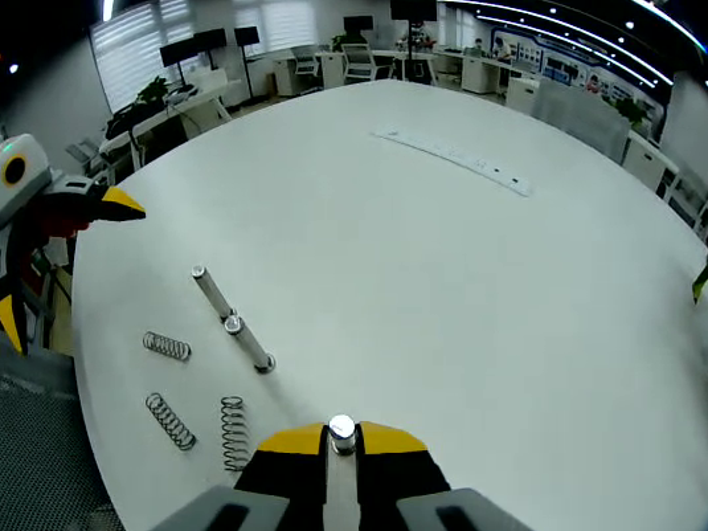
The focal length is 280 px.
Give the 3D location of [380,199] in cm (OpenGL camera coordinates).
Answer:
(3.2, 7.9, -32.5)

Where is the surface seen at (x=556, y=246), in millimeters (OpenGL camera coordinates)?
(235, 28, -263)

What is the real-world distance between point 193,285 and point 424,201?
27.0 cm

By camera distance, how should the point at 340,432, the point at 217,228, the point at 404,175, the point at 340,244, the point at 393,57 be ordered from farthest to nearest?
1. the point at 393,57
2. the point at 404,175
3. the point at 217,228
4. the point at 340,244
5. the point at 340,432

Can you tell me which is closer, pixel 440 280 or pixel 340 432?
pixel 340 432

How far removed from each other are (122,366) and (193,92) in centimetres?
225.3

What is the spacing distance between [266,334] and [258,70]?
513.0cm

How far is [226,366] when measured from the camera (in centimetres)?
18.7

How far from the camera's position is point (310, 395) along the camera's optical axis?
17.2 cm

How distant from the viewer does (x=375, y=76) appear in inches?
112.92

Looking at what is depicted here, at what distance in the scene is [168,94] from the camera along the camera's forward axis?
1617 mm

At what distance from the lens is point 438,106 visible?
64.9 centimetres

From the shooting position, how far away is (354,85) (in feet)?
2.88

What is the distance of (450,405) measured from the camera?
0.527ft

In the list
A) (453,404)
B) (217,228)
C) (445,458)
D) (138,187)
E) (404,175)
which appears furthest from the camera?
(138,187)

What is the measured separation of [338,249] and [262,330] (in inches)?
4.16

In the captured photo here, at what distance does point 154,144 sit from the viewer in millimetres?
2194

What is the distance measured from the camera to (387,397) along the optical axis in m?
0.17

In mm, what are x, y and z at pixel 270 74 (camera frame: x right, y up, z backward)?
(-1387, 3373, -3881)

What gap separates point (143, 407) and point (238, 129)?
655mm

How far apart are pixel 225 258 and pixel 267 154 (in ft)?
0.87

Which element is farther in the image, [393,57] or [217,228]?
[393,57]

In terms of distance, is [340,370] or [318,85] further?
[318,85]
